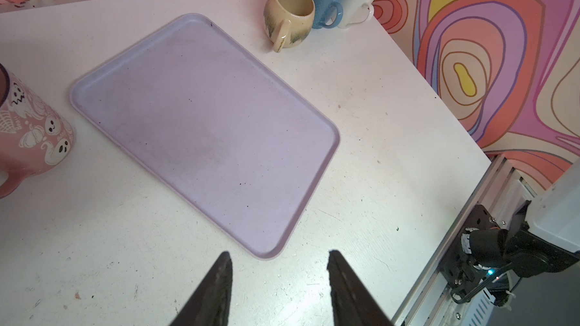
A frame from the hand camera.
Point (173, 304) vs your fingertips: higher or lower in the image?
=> lower
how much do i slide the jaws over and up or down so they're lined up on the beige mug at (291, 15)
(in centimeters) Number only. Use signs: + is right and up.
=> (2.5, 10.3)
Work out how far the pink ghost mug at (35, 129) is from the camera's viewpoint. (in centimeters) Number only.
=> 23.1
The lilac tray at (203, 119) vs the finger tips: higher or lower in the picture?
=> higher
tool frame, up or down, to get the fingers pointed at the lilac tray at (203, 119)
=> down
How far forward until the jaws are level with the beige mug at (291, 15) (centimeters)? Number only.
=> 39.0
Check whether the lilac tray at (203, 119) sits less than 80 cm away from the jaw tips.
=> yes
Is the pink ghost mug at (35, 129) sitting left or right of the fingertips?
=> left
